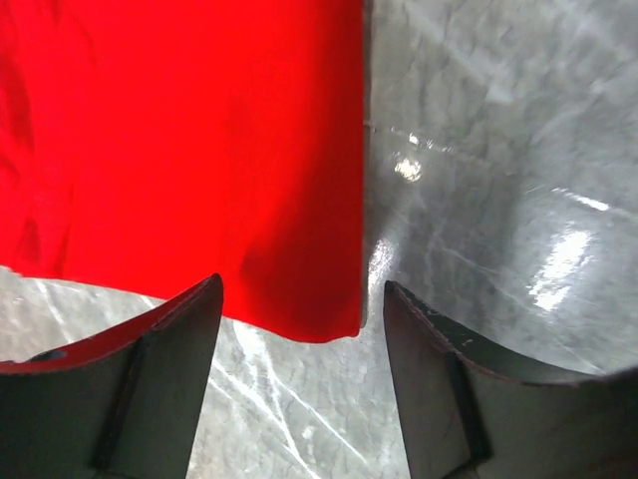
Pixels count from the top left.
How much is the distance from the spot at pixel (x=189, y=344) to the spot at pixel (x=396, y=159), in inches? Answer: Straight line: 4 in.
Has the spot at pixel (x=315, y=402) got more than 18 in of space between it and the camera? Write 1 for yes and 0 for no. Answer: 0
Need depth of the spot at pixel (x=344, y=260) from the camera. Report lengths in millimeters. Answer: About 158 mm from the camera.
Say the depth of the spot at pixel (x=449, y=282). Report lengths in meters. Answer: Roughly 0.15 m from the viewpoint.
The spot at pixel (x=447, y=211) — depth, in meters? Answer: Somewhere near 0.14 m.
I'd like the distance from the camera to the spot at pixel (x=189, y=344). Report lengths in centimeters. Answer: Depth: 11 cm.
